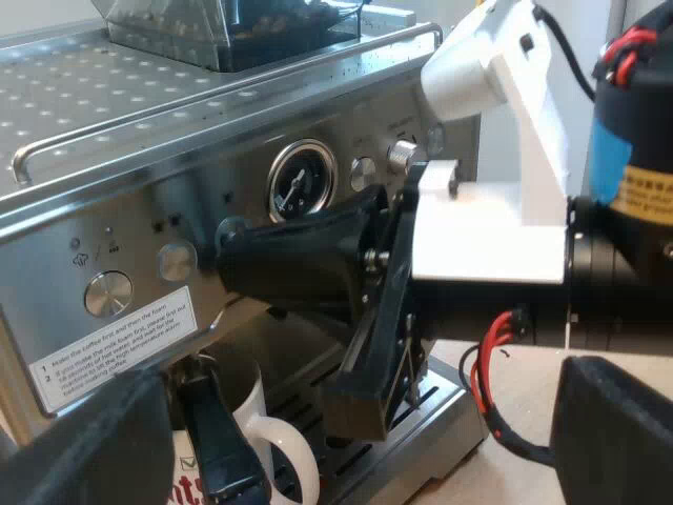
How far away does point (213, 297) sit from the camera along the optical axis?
287mm

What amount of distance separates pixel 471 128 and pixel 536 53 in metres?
0.189

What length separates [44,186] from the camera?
0.217m

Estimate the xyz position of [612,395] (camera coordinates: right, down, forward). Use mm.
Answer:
(41, 19, 98)

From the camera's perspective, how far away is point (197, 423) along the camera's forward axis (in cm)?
28.8

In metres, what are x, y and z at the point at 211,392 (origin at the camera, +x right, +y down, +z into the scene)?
(-0.064, 0.059, 0.306)

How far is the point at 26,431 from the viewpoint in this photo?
0.802 ft

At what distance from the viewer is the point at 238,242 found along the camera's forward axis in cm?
27.3

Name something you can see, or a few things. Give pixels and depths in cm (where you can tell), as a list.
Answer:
- big shiny steel espresso machine (126, 158): 23.7 cm
- round handle (288, 432): 36.6 cm
- grey metal drip tray (447, 405): 48.9 cm
- dark see-through bean hopper (209, 32)

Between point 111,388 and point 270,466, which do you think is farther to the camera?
point 270,466

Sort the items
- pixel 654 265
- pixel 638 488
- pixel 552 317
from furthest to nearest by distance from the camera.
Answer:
pixel 552 317 > pixel 654 265 > pixel 638 488

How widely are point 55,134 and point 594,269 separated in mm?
212

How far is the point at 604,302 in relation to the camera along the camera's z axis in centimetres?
20.6

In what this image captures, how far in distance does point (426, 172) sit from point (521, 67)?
5.1 centimetres

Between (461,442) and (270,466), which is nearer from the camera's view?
(270,466)

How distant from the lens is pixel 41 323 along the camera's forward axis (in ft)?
0.760

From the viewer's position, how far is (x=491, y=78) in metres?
0.195

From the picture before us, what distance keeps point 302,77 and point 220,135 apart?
69 millimetres
